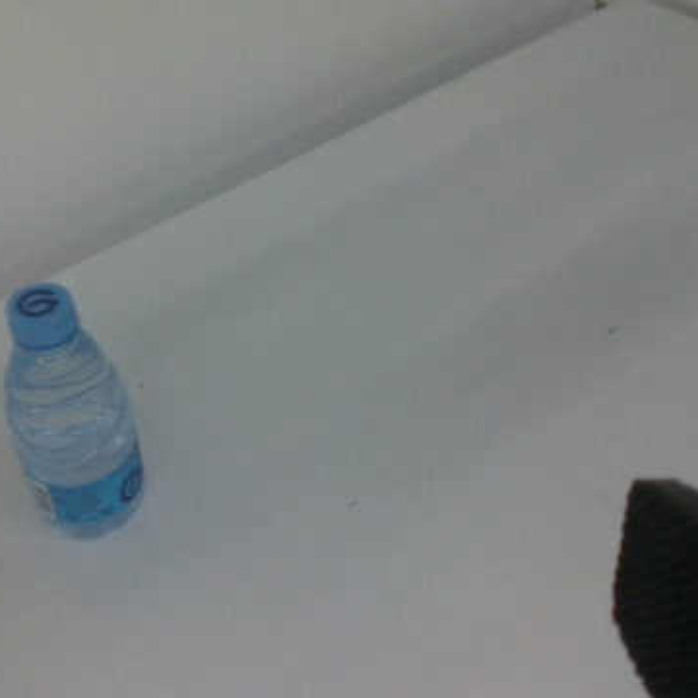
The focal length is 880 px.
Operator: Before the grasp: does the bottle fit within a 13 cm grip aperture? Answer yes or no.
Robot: yes
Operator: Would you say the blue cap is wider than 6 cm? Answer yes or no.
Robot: no
